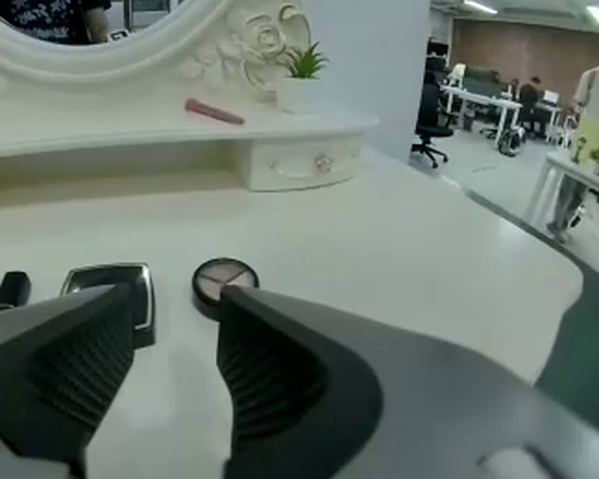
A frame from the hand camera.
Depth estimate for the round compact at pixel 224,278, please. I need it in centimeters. I'd estimate 20.7 centimeters.
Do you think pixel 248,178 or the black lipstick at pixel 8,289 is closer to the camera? The nearer one is the black lipstick at pixel 8,289.
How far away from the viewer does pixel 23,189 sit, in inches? Looks like 9.6 inches.
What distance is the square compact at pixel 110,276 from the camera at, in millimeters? I'd say 176 millimeters.
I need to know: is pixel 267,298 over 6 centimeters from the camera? Yes.
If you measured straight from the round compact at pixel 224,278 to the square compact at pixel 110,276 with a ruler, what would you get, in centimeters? Around 8.5 centimeters.
